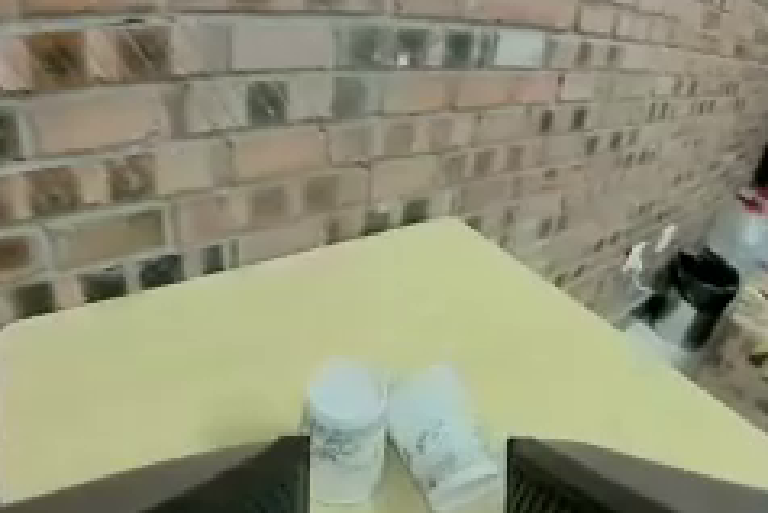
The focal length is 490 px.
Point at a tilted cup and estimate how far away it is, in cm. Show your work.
Position in the image: (434, 443)
Endpoints: (397, 454), (479, 424)
Span in the image = √((479 − 397)² + (454 − 424)²) = 87 px
Real span ≈ 6.2 cm
Distance = focal length × real span ÷ span in the image = 490 × 6.2 ÷ 87 = 34.9 cm
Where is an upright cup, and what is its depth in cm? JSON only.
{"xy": [350, 430], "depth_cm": 29.5}
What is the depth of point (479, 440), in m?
0.33
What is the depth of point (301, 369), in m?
0.43
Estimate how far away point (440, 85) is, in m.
0.63
